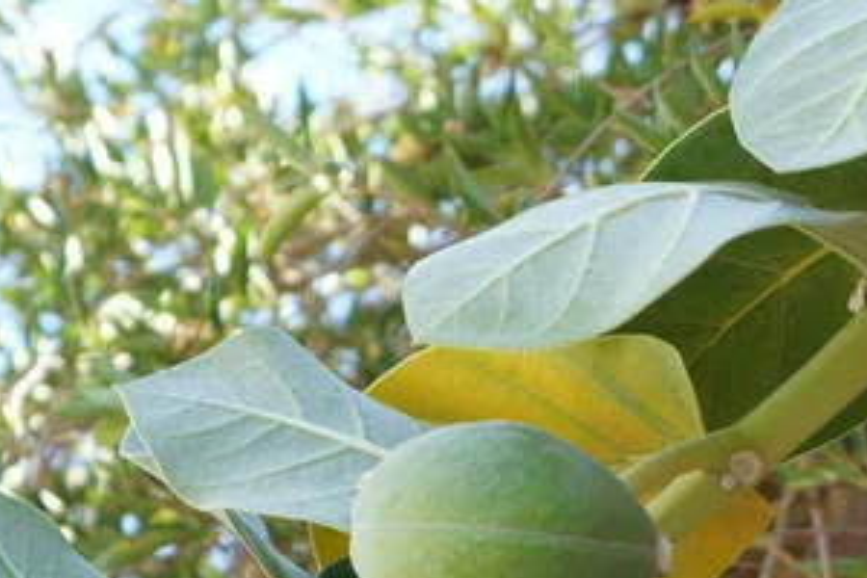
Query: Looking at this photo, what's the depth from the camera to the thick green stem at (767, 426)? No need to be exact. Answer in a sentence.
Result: Seen from the camera, the thick green stem at (767, 426) lies at a depth of 79 centimeters.
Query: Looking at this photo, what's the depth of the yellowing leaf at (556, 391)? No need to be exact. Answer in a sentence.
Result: Seen from the camera, the yellowing leaf at (556, 391) lies at a depth of 83 centimeters.
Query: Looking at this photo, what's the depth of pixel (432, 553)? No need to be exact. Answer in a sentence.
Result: Seen from the camera, pixel (432, 553) lies at a depth of 72 centimeters.
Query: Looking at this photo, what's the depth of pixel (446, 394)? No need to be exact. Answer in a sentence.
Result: Seen from the camera, pixel (446, 394) lies at a depth of 86 centimeters.
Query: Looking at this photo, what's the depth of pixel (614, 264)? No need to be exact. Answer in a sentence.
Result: Seen from the camera, pixel (614, 264) lies at a depth of 73 centimeters.
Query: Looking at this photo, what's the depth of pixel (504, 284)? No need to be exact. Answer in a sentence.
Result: Seen from the camera, pixel (504, 284) lies at a depth of 74 centimeters.
